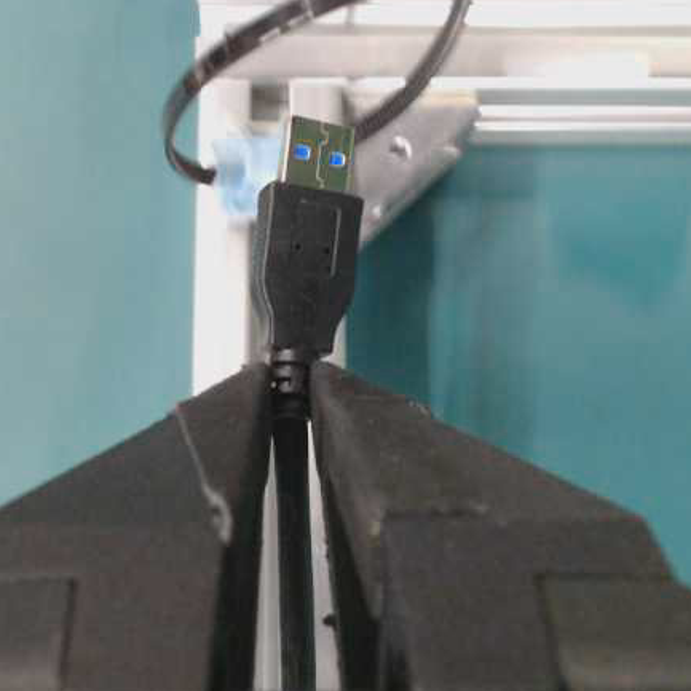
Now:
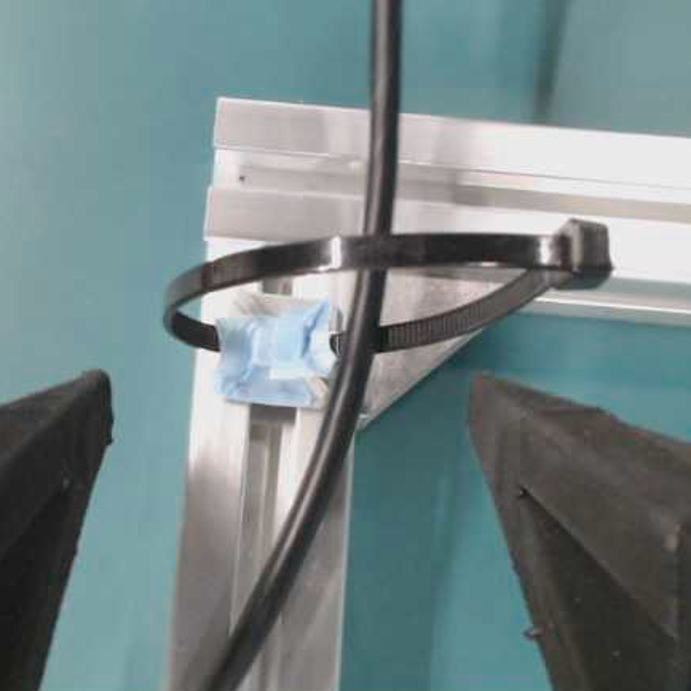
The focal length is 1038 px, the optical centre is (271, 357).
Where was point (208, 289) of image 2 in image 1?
[198, 80]
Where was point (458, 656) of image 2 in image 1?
hidden
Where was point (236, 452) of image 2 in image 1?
[239, 263]
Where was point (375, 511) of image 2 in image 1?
[372, 328]
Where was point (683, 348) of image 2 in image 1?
[642, 164]
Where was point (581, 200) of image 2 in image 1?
[532, 23]
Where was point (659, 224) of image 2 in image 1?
[604, 37]
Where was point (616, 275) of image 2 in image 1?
[568, 83]
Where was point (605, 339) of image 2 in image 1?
[570, 162]
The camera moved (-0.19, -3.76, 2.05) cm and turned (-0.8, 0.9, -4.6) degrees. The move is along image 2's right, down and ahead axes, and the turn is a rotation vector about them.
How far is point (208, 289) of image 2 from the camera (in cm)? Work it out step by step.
In image 1: (198, 80)
Lens distortion: small
Without the rotation = (198, 80) rotated by (0.8, -0.9, 4.6) degrees = (204, 58)
Shift in y = 58 − 289 = -231 px
Pixels from centre = 58 − 357 = -299 px
Depth = (focal length × move down − pixels from centre × move ahead) ÷ shift = (1038 × (-3.76) − (-299) × 2.05) ÷ (-231) = (-3902.88 − (-612.95)) ÷ (-231) = -3289.93 ÷ (-231) = 14.2 cm
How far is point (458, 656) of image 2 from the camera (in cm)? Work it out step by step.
In image 1: hidden, so can't triangulate
Estimated depth ≈ 19.7 cm
